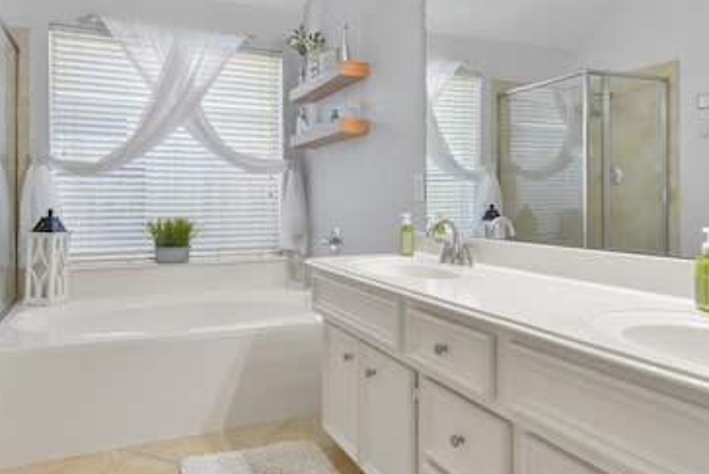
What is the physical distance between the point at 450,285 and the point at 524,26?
88cm

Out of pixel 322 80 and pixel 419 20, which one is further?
pixel 322 80

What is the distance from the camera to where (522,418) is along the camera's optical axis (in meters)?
1.10

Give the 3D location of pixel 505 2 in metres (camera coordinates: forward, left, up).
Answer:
(1.78, -0.50, 0.79)

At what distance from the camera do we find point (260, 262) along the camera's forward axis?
132 inches

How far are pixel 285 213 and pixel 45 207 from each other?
4.55ft

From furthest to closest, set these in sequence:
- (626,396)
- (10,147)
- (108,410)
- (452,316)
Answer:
(10,147)
(108,410)
(452,316)
(626,396)

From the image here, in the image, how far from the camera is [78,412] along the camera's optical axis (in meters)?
2.08

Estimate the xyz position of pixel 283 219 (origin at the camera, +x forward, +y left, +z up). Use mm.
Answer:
(3400, 472, 124)

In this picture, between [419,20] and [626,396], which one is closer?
[626,396]

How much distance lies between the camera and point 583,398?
96cm

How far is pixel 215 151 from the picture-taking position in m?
3.26

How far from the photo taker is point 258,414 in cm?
242

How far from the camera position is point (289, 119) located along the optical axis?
3476 millimetres

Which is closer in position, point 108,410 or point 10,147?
point 108,410

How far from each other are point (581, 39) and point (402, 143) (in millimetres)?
989

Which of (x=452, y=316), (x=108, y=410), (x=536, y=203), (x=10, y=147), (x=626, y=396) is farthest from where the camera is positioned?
(x=10, y=147)

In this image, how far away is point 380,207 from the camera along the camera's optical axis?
8.55ft

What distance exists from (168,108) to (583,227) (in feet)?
7.97

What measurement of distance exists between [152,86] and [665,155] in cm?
268

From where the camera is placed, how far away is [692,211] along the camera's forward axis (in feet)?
4.23

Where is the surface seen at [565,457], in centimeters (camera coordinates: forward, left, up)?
(103, -38, -39)

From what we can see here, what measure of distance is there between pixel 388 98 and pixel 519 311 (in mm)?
1585
